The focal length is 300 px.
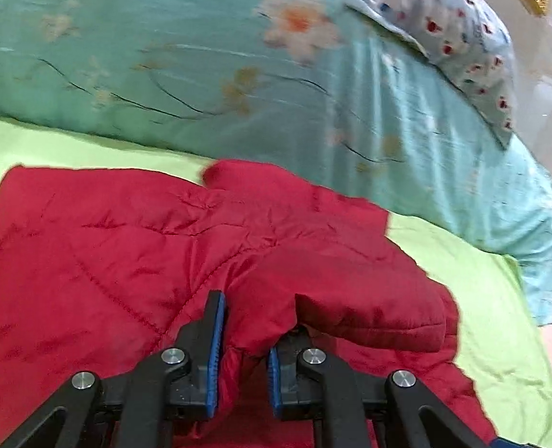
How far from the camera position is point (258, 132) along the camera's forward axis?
1.294ft

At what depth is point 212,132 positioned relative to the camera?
379 mm

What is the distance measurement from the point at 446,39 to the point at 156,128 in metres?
0.499

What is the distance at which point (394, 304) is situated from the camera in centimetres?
12.8

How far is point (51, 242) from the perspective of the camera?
14.9cm

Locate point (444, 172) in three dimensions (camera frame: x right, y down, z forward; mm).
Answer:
(346, -103, 530)

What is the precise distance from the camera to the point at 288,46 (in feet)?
1.060

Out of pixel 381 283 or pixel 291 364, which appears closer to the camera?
pixel 291 364

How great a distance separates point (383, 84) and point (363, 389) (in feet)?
1.405

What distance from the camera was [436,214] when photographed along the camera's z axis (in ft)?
1.902

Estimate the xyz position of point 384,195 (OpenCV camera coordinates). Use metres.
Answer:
(0.200, -0.051, 0.517)

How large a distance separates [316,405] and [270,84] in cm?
36.3

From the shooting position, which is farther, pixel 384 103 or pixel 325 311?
pixel 384 103

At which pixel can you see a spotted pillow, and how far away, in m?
[439, 4], 0.329 m

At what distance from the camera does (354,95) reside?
38.7 cm

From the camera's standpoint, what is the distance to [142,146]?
372 mm

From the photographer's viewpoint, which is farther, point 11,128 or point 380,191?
point 380,191

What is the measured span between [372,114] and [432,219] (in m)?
0.305
